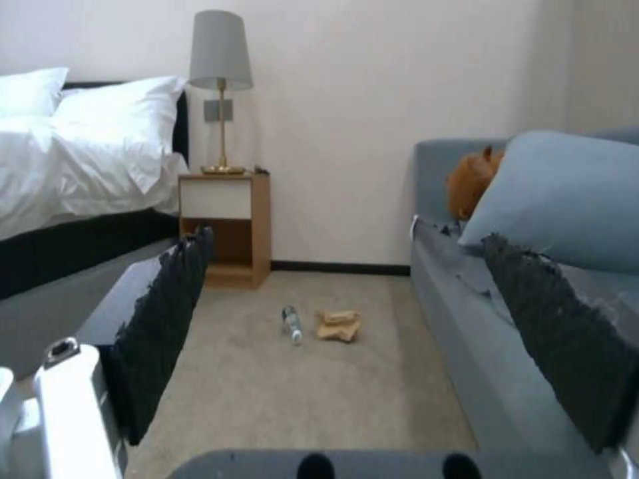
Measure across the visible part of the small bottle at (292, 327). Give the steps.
True span ≈ 13.6 cm
Opposite edges: (286, 306), (298, 343)
Span in the image = √((298 - 286)² + (343 - 306)²) = 39 px
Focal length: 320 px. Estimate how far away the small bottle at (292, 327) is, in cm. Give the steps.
Distance = focal length × true span / span in the image = 320 × 13.6 / 39 = 111.6 cm
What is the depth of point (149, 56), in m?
1.91
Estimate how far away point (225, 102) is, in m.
1.91
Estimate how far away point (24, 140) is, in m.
0.90
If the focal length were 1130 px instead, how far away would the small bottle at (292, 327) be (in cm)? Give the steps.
Distance = focal length × true span / span in the image = 1130 × 13.6 / 39 = 394.1 cm
